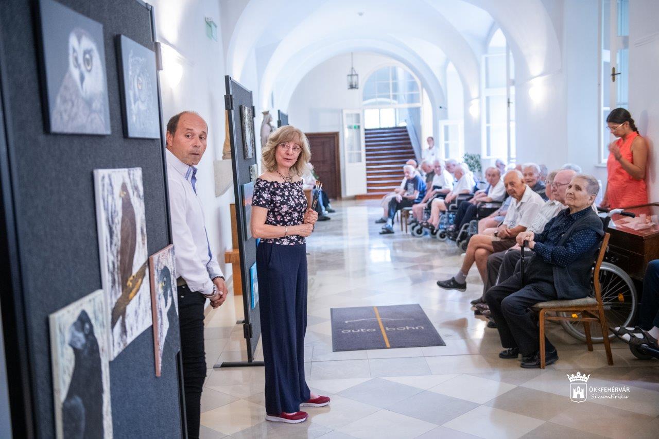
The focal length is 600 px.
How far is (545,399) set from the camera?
137 inches

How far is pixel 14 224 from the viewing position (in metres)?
1.13

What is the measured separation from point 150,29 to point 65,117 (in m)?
0.82

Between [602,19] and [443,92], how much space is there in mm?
9490

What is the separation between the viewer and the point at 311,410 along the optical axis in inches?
138

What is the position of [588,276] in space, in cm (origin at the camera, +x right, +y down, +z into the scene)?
(175, 39, 404)

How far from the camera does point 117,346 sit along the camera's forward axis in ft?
5.15

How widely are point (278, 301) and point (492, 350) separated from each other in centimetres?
201

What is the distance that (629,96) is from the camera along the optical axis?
5770 mm

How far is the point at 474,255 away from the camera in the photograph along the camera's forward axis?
18.3ft

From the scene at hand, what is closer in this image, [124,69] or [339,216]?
[124,69]

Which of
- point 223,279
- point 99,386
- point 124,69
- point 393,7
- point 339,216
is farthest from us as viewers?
point 339,216

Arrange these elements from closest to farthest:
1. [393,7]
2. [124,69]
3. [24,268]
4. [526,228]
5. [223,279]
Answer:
[24,268] < [124,69] < [223,279] < [526,228] < [393,7]

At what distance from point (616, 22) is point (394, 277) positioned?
12.0 ft

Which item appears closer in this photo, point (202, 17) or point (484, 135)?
point (202, 17)

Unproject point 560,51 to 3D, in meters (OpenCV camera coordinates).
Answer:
(3.11, -2.25, 8.02)

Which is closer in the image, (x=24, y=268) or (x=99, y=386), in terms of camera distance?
(x=24, y=268)

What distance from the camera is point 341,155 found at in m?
20.4

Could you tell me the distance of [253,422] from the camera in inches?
132

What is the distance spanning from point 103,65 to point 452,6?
35.7 feet

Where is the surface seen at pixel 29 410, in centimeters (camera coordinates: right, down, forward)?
(-59, 37, 117)

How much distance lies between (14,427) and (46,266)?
0.32 metres

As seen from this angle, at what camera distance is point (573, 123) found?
787cm
